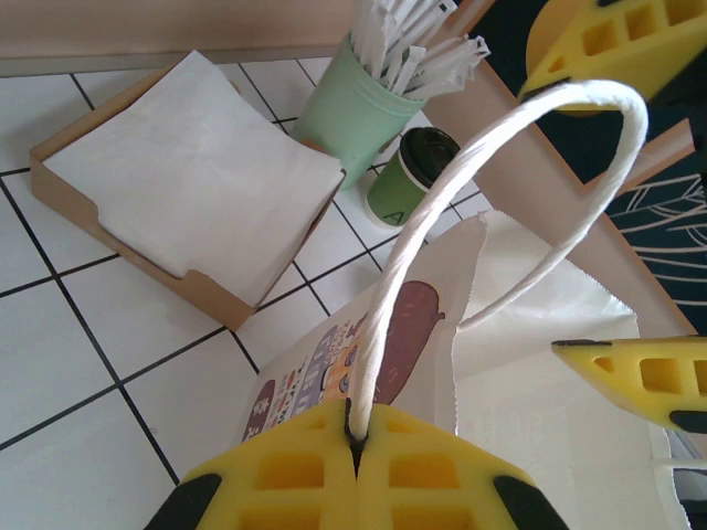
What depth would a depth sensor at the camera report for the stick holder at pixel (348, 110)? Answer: 44.7 centimetres.
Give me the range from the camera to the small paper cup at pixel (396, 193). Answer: The depth is 50.5 centimetres.
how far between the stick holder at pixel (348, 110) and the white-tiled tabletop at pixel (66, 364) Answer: The distance is about 33.6 centimetres.
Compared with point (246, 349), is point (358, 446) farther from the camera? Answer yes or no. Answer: No
